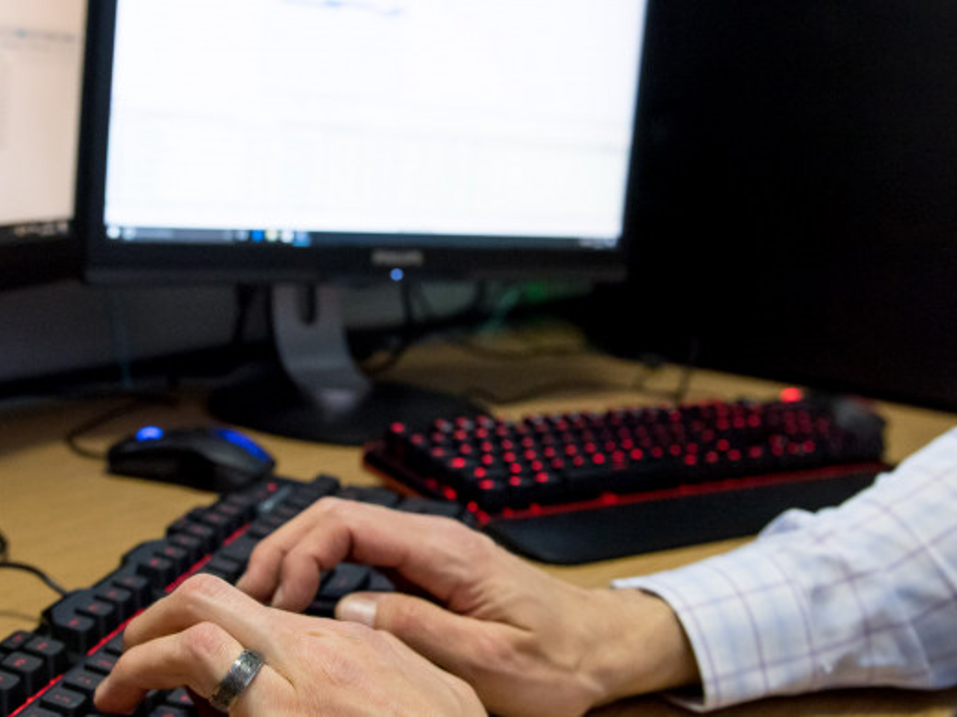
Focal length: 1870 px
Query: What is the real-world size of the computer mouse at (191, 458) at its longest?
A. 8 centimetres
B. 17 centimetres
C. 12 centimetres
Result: C
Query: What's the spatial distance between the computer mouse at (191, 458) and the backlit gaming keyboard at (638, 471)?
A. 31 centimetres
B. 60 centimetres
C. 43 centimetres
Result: A
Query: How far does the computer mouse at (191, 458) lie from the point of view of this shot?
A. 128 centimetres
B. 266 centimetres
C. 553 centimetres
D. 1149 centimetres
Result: A
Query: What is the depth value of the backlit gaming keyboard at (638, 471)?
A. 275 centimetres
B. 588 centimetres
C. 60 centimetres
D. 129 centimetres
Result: D
